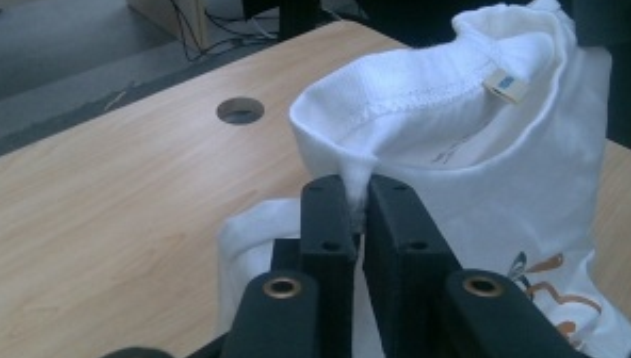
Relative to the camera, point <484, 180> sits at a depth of 15.9 centimetres.
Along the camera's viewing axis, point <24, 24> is 176.1 centimetres out.
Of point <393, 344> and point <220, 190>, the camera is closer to point <393, 344>.
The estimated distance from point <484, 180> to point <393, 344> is 9.6 centimetres.
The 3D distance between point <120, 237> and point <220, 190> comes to 8.9 centimetres.
